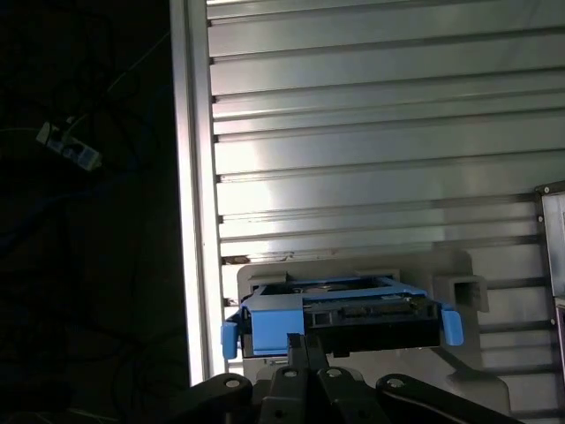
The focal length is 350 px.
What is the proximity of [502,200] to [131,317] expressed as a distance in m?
1.151

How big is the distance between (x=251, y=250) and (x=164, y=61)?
1111mm

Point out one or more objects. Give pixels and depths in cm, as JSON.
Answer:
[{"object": "grey holder", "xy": [458, 286], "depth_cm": 30.6}]

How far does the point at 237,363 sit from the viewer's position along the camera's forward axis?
1.074 ft

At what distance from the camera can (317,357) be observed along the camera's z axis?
0.424 feet

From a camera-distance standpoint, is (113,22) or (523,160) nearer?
(523,160)

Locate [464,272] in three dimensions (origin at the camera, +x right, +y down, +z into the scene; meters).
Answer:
(0.168, 0.052, 0.320)

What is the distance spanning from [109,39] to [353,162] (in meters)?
1.245

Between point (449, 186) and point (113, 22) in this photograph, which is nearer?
point (449, 186)

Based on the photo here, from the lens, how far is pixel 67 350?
3.791 feet

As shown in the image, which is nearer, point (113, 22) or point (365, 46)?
point (365, 46)

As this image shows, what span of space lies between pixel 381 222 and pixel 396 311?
0.536ft

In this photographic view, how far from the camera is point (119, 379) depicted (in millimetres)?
1151

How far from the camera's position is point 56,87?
3.928 feet

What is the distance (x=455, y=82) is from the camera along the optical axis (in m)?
0.334

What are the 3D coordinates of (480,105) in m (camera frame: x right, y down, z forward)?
(0.190, -0.106, 0.332)

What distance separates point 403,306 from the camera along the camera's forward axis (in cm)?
17.8

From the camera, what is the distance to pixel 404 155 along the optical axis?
1.090 feet
